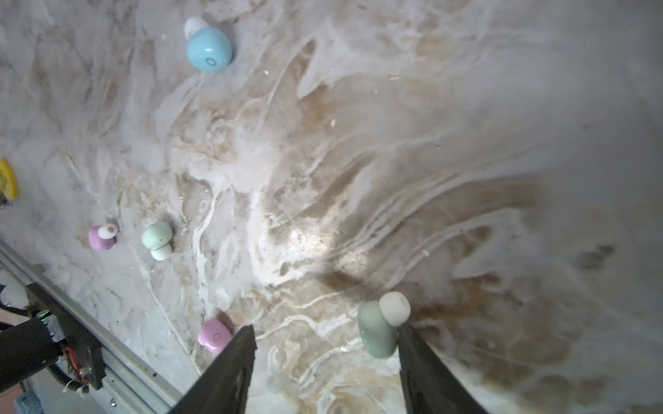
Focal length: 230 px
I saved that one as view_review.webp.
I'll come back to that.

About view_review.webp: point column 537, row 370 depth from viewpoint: 8 centimeters
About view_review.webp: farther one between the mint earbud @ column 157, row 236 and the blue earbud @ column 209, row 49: The mint earbud
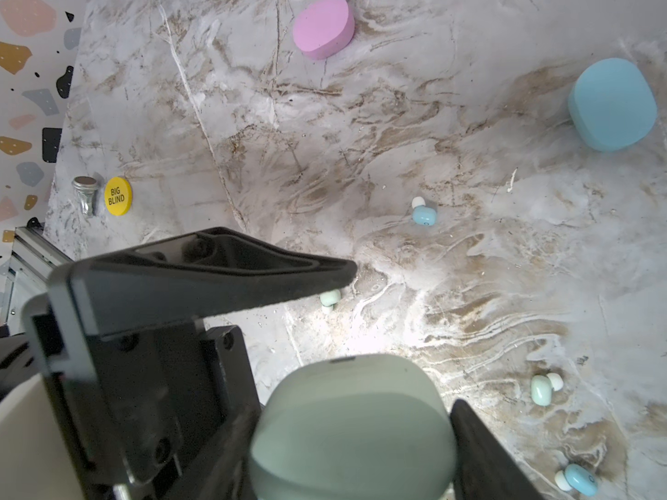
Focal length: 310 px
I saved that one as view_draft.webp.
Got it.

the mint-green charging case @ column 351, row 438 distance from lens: 8 centimeters
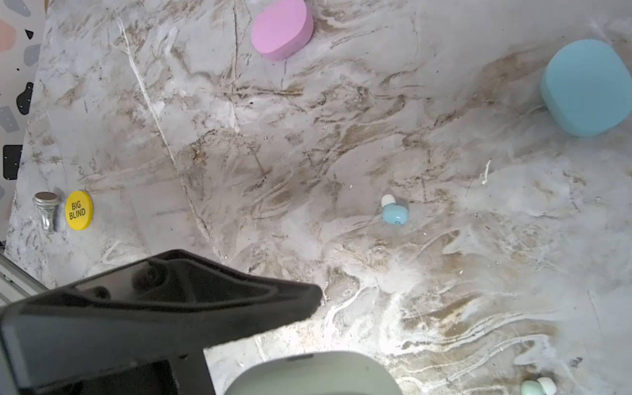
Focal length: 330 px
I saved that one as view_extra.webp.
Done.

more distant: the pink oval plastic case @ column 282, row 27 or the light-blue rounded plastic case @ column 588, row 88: The pink oval plastic case
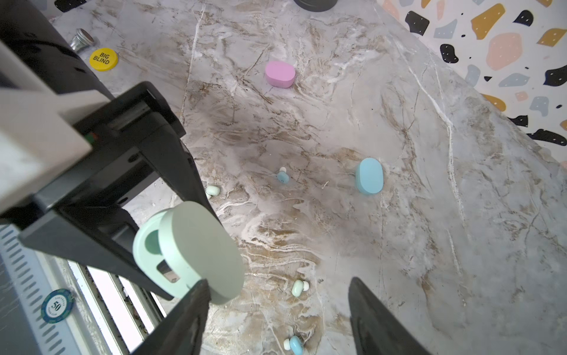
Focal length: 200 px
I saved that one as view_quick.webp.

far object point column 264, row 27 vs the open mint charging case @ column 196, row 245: Point column 264, row 27
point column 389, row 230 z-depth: 34 centimeters
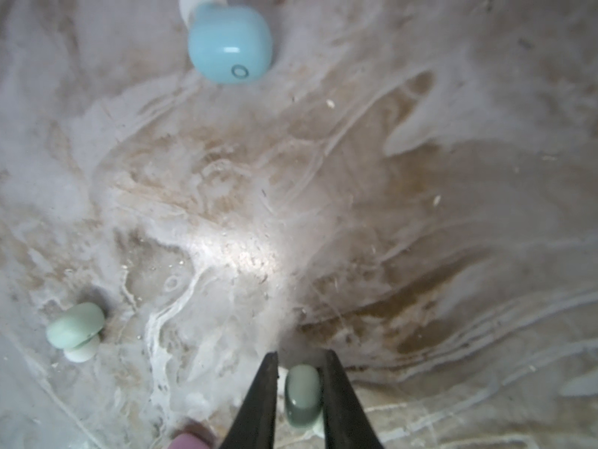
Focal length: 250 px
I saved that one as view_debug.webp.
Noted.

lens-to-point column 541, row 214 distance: 7 centimeters
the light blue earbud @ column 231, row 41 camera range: 6 centimeters
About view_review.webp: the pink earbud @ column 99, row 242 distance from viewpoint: 20 centimeters
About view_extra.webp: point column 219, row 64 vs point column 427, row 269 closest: Point column 427, row 269
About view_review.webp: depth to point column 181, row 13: 12 centimeters
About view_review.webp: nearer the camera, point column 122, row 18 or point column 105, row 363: Point column 122, row 18
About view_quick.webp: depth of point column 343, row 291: 31 centimeters
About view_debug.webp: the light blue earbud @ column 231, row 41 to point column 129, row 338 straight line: 12 centimeters
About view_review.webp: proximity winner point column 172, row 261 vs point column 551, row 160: Point column 551, row 160
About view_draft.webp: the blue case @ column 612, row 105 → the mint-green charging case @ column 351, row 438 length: 26 centimeters
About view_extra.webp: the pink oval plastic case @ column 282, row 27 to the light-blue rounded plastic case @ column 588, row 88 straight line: 24 centimeters
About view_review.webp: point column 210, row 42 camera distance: 10 centimeters
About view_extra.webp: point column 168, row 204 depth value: 39 centimeters
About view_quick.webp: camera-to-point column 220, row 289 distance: 10 centimeters
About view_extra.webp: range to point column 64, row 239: 46 centimeters
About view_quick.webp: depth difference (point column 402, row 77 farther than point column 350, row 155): 6 centimeters
